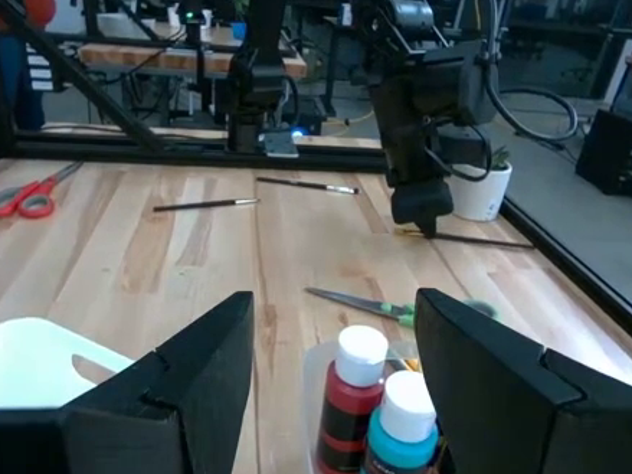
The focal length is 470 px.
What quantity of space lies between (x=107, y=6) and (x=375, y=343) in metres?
1.909

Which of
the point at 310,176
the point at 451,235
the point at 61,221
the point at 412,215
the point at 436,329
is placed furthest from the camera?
the point at 310,176

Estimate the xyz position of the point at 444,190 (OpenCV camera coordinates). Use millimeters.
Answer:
(131, -48, 487)

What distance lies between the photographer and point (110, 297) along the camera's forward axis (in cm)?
42.3

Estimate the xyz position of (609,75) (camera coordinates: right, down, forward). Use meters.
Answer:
(2.793, -1.535, 4.506)

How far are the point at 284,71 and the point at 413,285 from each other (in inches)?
14.38

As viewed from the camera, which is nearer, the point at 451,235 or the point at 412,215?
the point at 412,215

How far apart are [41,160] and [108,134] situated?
0.123 meters

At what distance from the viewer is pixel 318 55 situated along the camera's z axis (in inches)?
180.06

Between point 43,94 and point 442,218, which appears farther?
point 43,94

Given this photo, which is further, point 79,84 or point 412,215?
point 79,84

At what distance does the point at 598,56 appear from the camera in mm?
4560

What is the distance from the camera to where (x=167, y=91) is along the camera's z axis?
1.723 metres

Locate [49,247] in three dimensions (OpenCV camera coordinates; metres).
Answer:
(-0.281, 0.011, 0.482)

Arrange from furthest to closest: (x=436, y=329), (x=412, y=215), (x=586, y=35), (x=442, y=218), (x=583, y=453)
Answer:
(x=586, y=35), (x=442, y=218), (x=412, y=215), (x=436, y=329), (x=583, y=453)

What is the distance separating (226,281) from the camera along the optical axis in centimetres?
46.3

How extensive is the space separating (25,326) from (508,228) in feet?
1.851

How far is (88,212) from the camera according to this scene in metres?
0.556

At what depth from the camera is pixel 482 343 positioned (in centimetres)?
7.8

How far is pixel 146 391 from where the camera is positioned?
0.061 metres

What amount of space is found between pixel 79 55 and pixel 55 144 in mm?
1085

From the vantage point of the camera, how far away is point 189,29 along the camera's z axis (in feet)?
5.434

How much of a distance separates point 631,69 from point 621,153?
0.771 m
